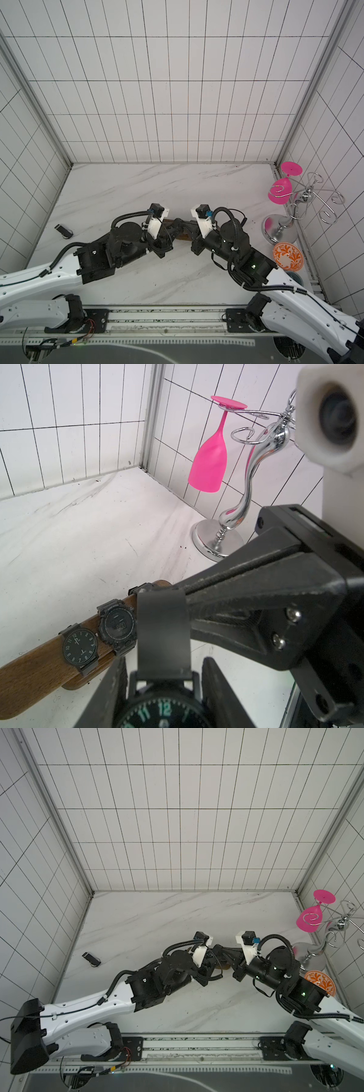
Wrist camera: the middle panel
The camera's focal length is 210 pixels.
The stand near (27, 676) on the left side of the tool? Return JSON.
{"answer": true}
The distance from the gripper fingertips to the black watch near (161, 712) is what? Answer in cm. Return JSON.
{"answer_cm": 3.0}
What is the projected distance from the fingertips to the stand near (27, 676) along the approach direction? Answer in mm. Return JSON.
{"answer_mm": 75}
